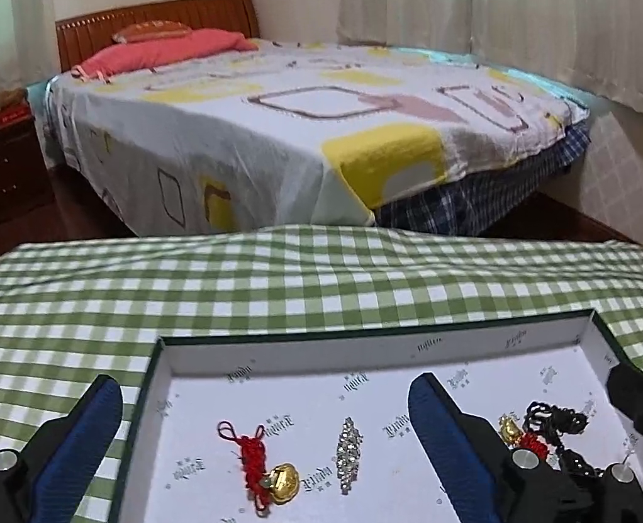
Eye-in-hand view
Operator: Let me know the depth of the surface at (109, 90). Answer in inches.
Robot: 39.4
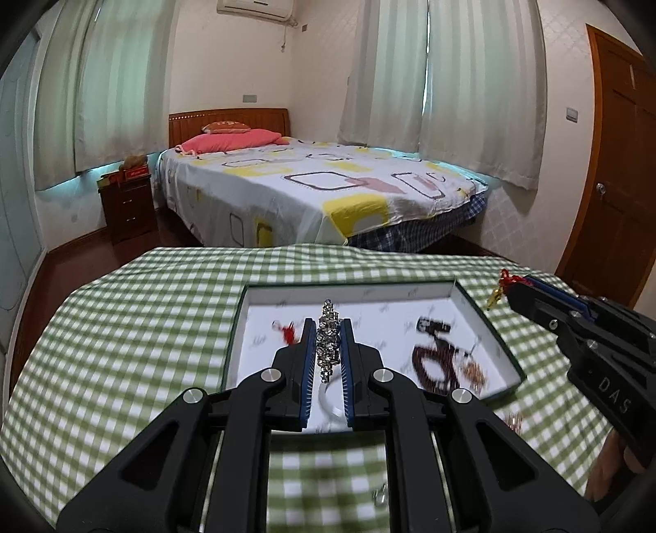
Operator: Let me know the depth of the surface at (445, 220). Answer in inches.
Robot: 41.3
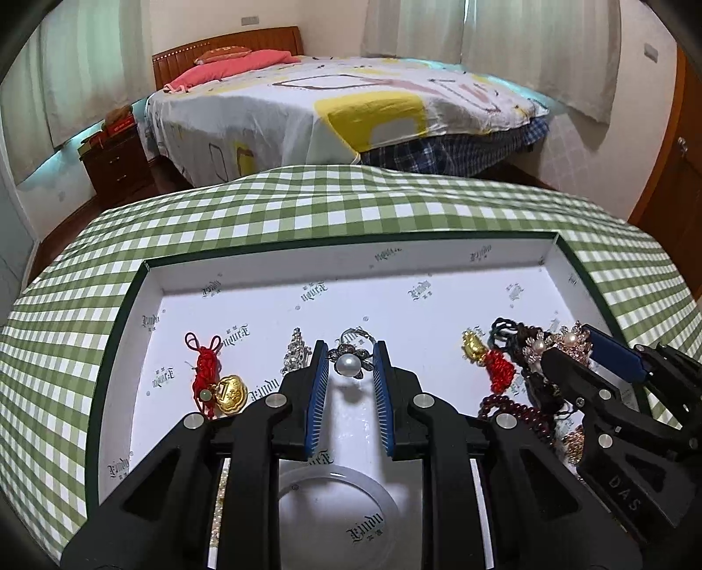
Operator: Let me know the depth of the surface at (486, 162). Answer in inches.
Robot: 28.7
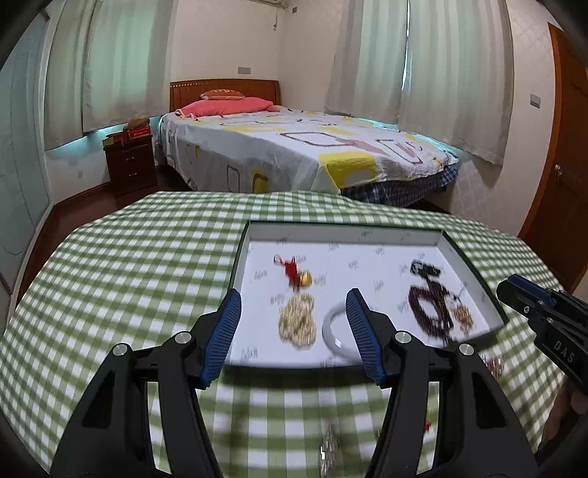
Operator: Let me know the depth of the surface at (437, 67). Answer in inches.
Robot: 40.4
